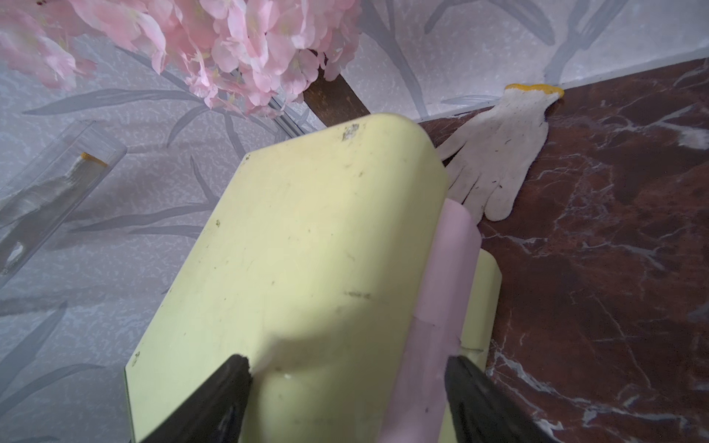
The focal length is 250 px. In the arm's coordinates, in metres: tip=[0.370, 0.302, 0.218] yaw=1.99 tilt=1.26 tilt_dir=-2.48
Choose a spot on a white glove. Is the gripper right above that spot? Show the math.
White glove: at (495, 153)
Where the gripper would land: (347, 365)
Offset right in the image ≈ 0.104 m
Offset up in the image ≈ 0.272 m
Image right, in the arm's axes = (cos(yaw), sin(yaw)) = (cos(1.99), sin(1.99)) = (-0.407, 0.913)
Image up, in the arm's axes = (-sin(yaw), cos(yaw)) = (-0.913, -0.407)
Move = offset right × image right + offset up × image up = 0.104 × (-0.407, 0.913) + 0.272 × (-0.913, -0.407) = (-0.291, -0.016) m
Goal = tip + move = (0.370, 0.302) + (-0.291, -0.016) = (0.079, 0.286) m
Distance to move = √((-0.291)² + (-0.016)²) = 0.291 m
Lined up (within 0.02 m)? 0.291 ≥ 0.02, so no
